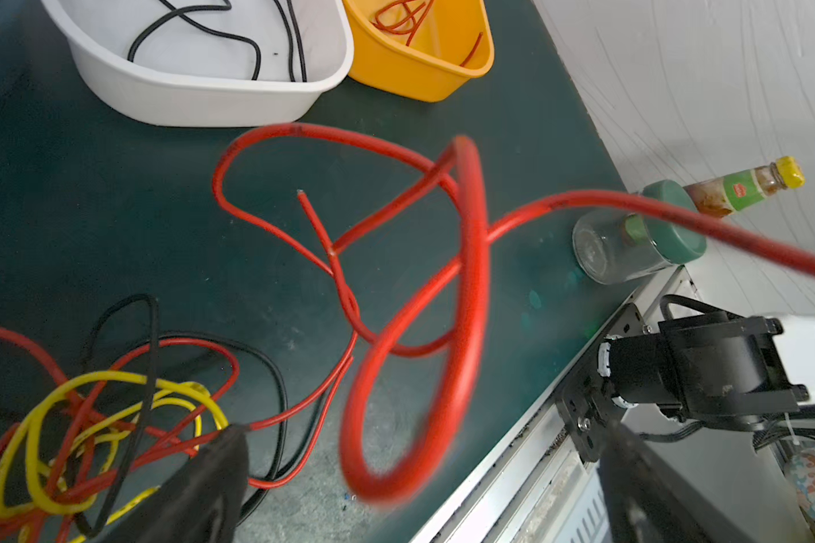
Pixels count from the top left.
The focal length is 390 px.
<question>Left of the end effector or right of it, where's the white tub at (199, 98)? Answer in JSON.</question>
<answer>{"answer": "left"}</answer>
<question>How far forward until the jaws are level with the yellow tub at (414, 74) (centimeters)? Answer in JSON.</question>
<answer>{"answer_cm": 29.4}</answer>
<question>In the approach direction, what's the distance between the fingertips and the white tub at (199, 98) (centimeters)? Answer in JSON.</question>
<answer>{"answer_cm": 16.5}</answer>
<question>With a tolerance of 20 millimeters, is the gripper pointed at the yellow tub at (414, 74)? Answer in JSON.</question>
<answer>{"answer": false}</answer>
